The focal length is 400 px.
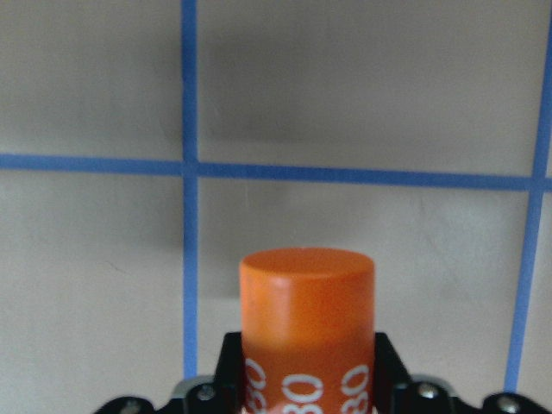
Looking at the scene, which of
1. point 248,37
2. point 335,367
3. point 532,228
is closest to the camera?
point 335,367

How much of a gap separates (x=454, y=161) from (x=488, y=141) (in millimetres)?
26

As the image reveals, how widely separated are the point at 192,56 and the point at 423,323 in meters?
0.240

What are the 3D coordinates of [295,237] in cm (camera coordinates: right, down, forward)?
(1.1, 2.1, 27.3)

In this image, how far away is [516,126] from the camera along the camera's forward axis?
265mm

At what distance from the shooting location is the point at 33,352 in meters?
0.279

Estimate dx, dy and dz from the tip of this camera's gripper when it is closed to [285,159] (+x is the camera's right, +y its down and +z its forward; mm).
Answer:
(-8, -89, 104)

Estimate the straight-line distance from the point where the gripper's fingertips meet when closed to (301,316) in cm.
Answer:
4.2

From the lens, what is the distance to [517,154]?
0.880 feet

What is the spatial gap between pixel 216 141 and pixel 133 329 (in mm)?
143

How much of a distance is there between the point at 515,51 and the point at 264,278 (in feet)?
0.781

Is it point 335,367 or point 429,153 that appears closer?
point 335,367

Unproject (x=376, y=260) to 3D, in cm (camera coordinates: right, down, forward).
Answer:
(6.7, 3.8, 27.6)

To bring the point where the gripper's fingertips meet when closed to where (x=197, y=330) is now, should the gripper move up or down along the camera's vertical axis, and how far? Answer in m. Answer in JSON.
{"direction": "down", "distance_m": 0.029}

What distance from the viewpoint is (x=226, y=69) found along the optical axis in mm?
256

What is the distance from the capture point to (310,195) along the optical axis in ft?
0.882

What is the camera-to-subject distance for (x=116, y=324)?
0.911ft

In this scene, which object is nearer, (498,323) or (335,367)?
(335,367)

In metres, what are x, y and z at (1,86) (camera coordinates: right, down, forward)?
(-0.178, -0.077, 0.254)

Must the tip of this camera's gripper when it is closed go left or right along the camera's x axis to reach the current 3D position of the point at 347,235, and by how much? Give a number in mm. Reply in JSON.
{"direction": "right", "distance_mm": 34}

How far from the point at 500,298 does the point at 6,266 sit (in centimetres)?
34.4

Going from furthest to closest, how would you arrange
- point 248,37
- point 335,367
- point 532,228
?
point 532,228
point 248,37
point 335,367

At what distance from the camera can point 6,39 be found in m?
0.250

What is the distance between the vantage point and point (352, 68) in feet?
0.845

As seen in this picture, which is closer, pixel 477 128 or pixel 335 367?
pixel 335 367

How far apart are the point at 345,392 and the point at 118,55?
0.235 meters

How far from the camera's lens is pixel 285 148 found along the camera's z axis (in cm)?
26.4
